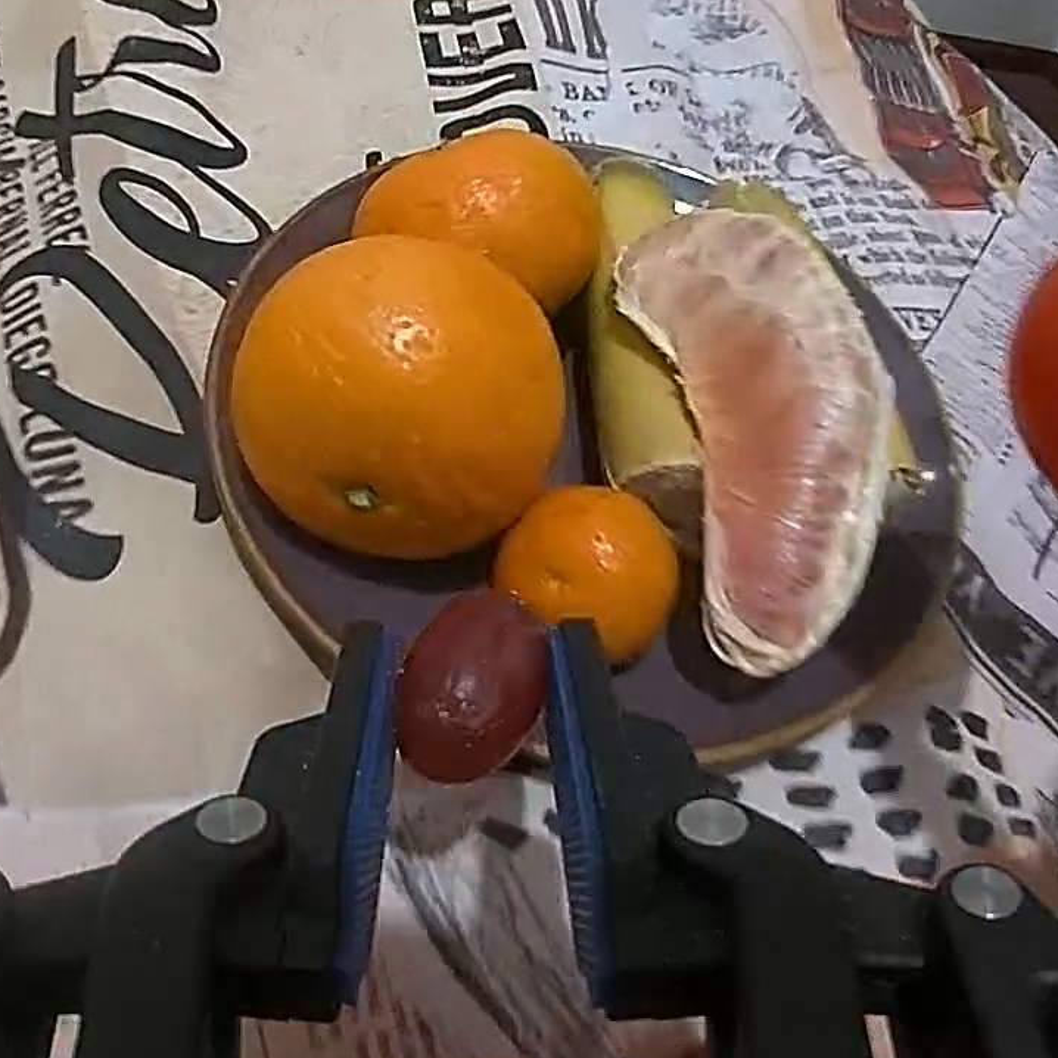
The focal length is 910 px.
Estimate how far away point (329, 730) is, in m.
0.10
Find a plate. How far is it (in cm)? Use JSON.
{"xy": [828, 713], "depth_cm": 17.3}
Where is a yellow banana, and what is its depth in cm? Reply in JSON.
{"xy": [646, 395], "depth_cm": 20.0}
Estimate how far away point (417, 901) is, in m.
0.15
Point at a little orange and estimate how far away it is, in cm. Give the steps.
Location: (585, 570)
Opposite edges: (517, 520), (674, 606)
Apparent span = √((674 - 517)² + (606 - 520)²) = 179 px
Real span ≈ 3.6 cm
Depth = focal length · real span / apparent span = 910 · 3.6 / 179 = 18.3 cm
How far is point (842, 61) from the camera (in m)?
0.38
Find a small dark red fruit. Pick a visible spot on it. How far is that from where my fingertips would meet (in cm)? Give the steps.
Where the fingertips would meet: at (476, 653), depth ≈ 13.1 cm
Small dark red fruit: at (466, 685), depth ≈ 11.2 cm
Forward = object depth - fingertip depth = 11.2 - 13.1 = -1.9 cm
Right of the fingertips ≈ -0.1 cm
Down from the fingertips ≈ -0.1 cm
Straight-line distance = √(forward² + right² + down²) = √((-1.9)² + (-0.1)² + (-0.1)²) = 1.9 cm
